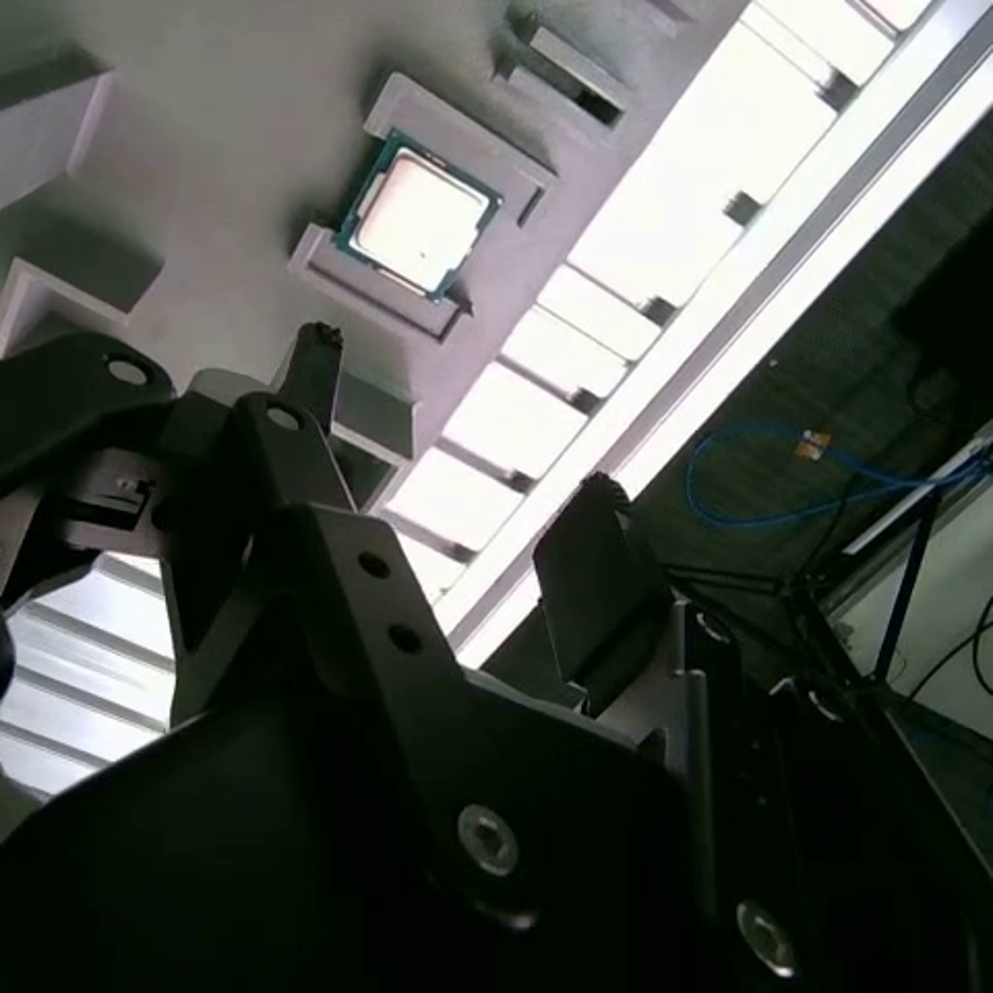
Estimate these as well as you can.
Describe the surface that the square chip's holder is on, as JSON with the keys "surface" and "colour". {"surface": "flat panel with raised holders", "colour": "grey"}
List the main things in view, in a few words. Black gripper, square chip, grey holders, metal rail, blue cable, dark floor
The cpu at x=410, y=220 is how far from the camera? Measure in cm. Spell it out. twenty-four centimetres
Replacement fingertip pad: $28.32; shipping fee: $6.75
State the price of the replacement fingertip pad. The replacement fingertip pad costs $28.32.
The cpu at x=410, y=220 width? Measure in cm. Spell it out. four centimetres
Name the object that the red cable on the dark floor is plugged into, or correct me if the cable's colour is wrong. The cable is blue, not red.
